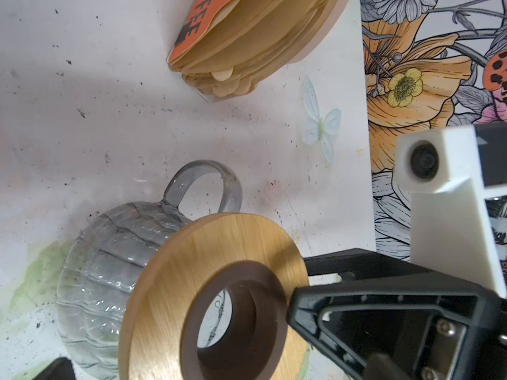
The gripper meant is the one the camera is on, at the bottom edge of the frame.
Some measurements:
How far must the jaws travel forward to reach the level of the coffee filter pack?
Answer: 195 mm
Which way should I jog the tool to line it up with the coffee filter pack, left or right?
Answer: right
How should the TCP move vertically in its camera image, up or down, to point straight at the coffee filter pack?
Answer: up
